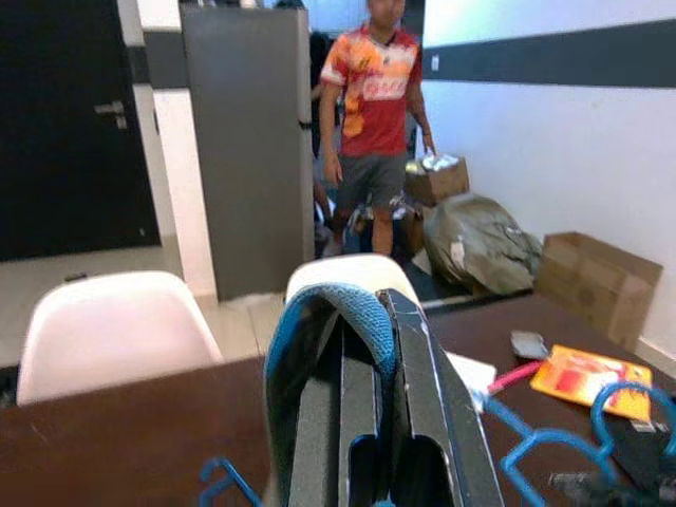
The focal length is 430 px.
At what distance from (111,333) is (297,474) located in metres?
0.81

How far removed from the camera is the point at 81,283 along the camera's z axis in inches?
31.27

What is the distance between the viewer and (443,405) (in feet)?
0.23

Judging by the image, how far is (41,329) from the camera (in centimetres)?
73.4

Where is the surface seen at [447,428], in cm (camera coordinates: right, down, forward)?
(1.7, 2.8, 6.8)

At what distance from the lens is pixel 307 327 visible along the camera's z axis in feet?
0.34

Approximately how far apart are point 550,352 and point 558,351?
0.039 ft

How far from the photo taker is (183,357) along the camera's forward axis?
0.79m

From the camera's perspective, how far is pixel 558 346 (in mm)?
739

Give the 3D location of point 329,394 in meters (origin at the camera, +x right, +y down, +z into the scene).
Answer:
(-0.002, 0.025, 0.075)

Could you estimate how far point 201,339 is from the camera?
80.6cm

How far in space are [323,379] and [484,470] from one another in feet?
0.10

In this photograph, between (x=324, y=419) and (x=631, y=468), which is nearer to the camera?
(x=324, y=419)

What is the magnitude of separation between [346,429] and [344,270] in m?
0.85

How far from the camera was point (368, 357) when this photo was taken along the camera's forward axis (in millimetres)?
80

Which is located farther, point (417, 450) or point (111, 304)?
point (111, 304)

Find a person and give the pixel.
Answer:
[372, 117]
